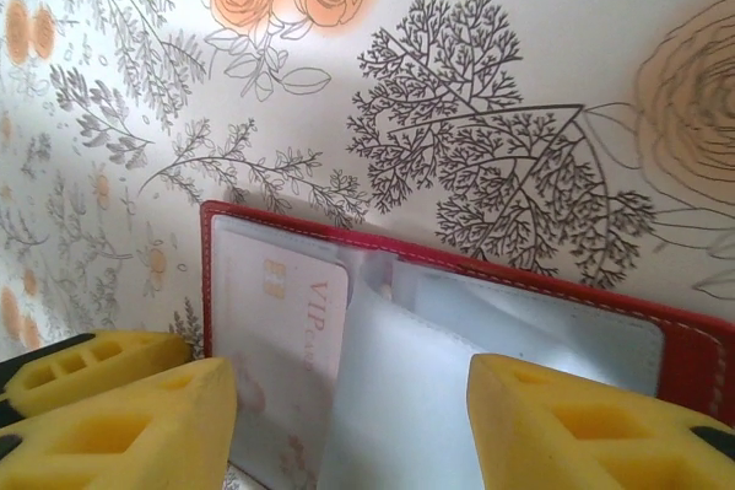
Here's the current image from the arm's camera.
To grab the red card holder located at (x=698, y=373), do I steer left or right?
Confirmed: right.

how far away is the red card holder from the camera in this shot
Roughly 9.0 centimetres.

